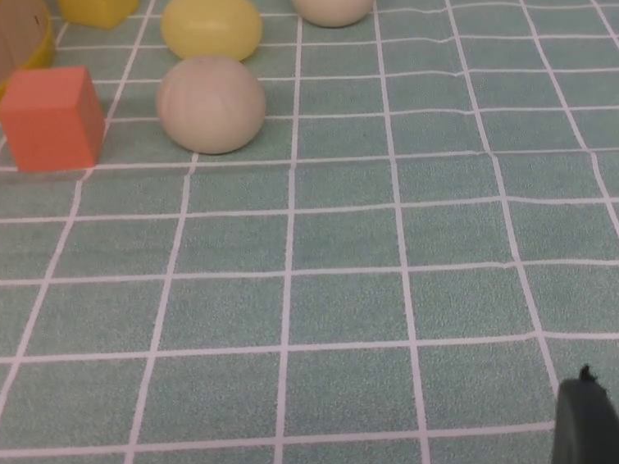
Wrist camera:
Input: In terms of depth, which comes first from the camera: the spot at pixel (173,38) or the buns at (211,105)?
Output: the buns at (211,105)
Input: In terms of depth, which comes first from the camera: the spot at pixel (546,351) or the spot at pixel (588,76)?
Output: the spot at pixel (546,351)
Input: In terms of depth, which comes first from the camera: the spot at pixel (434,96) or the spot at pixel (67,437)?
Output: the spot at pixel (67,437)
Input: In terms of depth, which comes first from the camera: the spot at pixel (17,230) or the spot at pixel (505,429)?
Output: the spot at pixel (505,429)
